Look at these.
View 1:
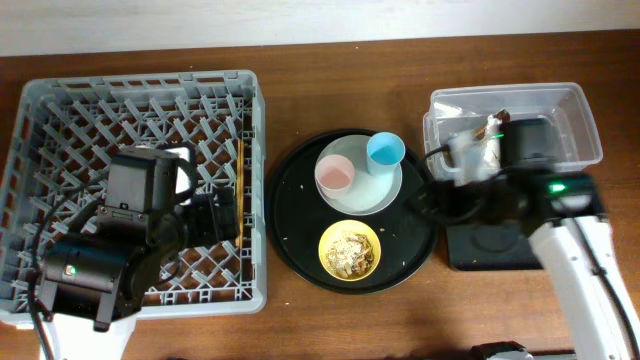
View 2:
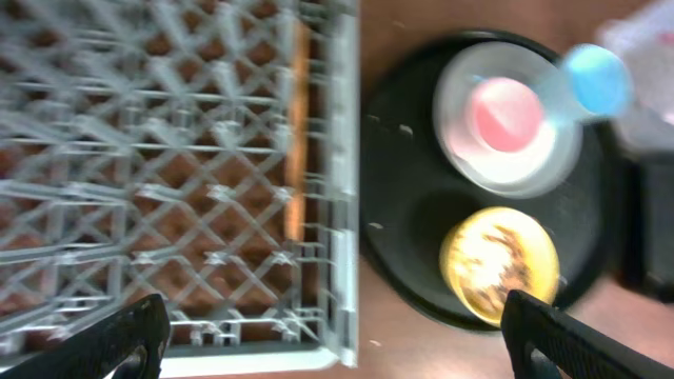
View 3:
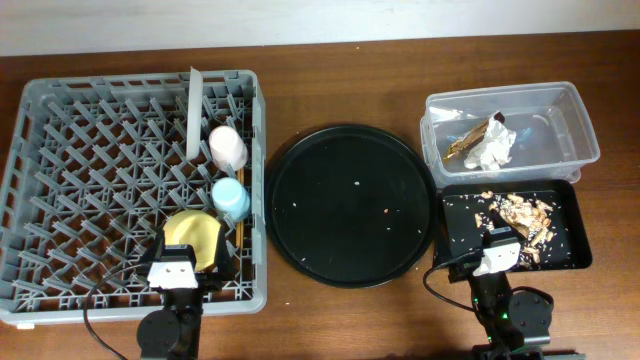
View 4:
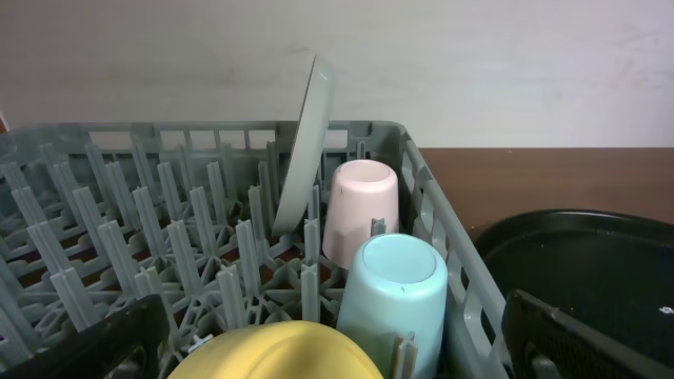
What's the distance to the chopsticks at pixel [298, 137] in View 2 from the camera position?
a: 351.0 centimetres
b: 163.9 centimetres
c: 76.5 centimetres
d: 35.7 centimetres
d
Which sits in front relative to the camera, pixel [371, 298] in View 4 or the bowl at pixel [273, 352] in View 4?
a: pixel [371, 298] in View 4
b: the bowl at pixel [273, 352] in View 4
b
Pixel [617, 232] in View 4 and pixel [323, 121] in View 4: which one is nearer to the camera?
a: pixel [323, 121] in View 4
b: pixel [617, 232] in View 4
a
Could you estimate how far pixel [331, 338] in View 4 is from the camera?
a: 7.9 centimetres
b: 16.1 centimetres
b
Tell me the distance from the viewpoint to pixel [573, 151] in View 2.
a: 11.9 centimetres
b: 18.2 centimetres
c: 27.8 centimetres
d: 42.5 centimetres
d
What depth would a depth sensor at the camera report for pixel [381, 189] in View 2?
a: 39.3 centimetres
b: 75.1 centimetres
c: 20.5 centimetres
a
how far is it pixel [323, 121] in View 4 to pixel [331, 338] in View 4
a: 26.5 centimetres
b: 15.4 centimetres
b
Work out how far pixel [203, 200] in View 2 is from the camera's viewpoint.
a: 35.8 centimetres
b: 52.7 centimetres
a
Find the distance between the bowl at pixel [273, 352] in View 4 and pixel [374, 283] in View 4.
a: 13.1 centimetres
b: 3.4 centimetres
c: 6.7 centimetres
c
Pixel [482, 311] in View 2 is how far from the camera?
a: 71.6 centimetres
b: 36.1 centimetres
b
